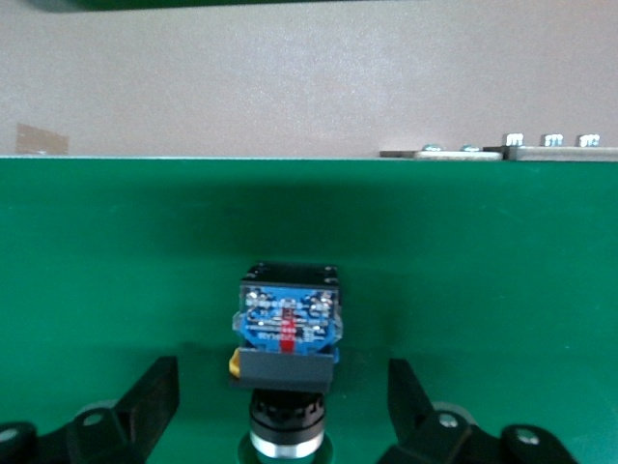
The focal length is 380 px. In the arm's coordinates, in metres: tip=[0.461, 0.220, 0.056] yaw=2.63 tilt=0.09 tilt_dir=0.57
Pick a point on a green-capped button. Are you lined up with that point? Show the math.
Green-capped button: at (288, 360)
Spot straight below the gripper: (286, 369)
Error right in the image ≈ 0.005 m
Error up in the image ≈ 0.026 m
Image right, in the arm's axes = (cos(yaw), sin(yaw)) = (cos(2.63), sin(2.63)) = (-0.872, 0.490)
Image up, in the arm's axes = (-sin(yaw), cos(yaw)) = (-0.490, -0.872)
Move = error right × image right + error up × image up = 0.005 × (-0.872, 0.490) + 0.026 × (-0.490, -0.872) = (-0.017, -0.020) m
New position = tip + move = (0.461, 0.220) + (-0.017, -0.020) = (0.444, 0.200) m
Distance to move = √((-0.017)² + (-0.020)²) = 0.026 m
Lined up (within 0.02 m)? 0.026 ≥ 0.02, so no
